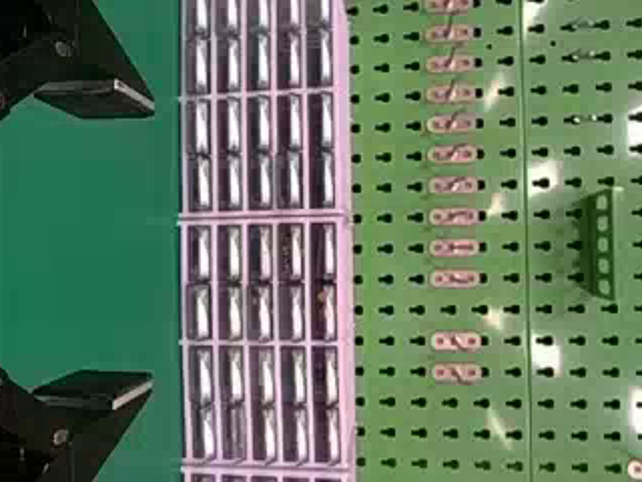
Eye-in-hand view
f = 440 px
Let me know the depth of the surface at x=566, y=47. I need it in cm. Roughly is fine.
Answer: It's roughly 66 cm from the lens.
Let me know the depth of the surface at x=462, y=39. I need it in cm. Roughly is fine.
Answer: It's roughly 69 cm from the lens.
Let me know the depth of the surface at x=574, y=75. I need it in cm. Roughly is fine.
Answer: It's roughly 66 cm from the lens.
